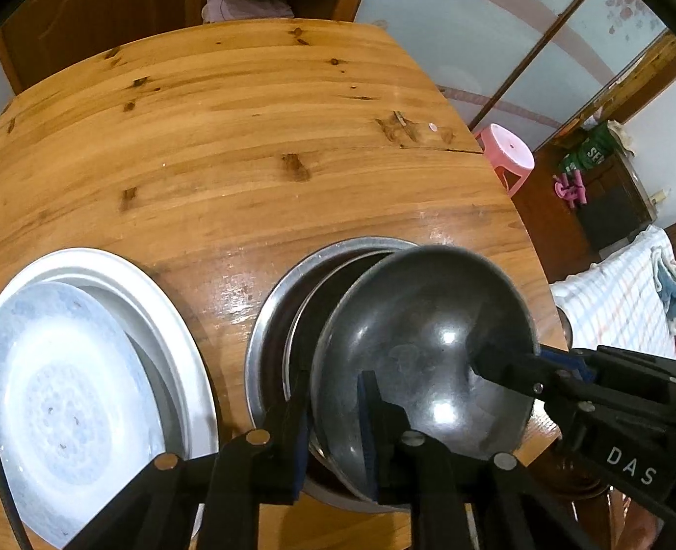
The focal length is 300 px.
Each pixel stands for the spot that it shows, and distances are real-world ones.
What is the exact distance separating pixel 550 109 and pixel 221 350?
72.45 inches

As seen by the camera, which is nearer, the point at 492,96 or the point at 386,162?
the point at 386,162

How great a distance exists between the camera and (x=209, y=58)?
275mm

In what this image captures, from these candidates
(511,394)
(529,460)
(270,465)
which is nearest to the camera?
(270,465)

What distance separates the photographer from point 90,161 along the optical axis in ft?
0.642

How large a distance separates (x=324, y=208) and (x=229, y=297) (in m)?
0.099

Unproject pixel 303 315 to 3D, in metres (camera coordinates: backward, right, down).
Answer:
(-0.139, -0.016, 0.019)

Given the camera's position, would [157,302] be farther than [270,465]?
Yes

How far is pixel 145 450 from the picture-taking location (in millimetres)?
129

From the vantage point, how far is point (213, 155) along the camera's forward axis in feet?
0.738

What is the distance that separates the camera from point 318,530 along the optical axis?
0.149 meters

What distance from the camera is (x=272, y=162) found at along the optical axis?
9.29 inches

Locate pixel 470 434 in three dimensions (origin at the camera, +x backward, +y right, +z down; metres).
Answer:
(-0.126, 0.067, 0.078)

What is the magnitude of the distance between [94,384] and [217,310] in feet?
0.326

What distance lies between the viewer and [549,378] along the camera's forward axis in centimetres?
9.9

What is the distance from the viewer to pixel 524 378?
4.31 inches

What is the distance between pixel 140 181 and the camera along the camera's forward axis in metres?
0.202

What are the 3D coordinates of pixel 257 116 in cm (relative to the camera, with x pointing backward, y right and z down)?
(-25.2, -7.4, -15.2)

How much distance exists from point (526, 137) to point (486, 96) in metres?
0.612

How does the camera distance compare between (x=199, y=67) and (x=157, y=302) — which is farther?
(x=199, y=67)

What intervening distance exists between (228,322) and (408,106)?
12.11 inches

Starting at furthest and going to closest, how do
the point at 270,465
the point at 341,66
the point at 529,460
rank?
the point at 341,66 → the point at 529,460 → the point at 270,465

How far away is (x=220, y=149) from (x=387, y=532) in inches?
13.05
